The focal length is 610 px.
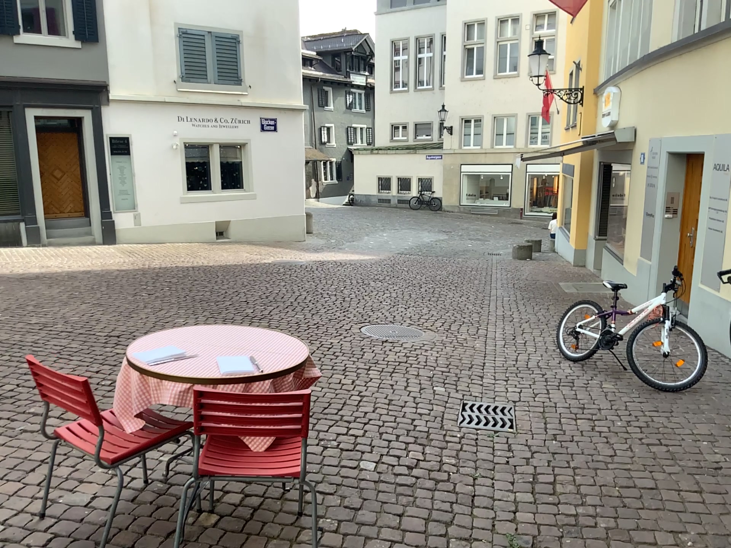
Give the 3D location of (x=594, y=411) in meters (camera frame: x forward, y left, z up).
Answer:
(4.35, -1.68, -0.98)

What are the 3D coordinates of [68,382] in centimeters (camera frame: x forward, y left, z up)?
(238, 114, -42)

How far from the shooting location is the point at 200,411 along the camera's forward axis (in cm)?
222

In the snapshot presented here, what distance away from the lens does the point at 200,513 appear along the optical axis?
2729 millimetres

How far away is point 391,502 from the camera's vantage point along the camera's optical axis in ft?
9.73

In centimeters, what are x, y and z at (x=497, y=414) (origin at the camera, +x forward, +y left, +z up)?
(428, -97, -98)

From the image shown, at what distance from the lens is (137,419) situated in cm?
251

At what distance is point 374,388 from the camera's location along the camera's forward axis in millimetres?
4727

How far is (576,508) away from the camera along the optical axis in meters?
2.95

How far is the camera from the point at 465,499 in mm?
3027

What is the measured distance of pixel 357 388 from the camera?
4.70 metres

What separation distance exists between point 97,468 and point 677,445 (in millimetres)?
3338

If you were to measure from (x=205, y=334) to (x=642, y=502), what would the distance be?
2.31 metres

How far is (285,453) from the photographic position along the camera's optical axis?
233 centimetres
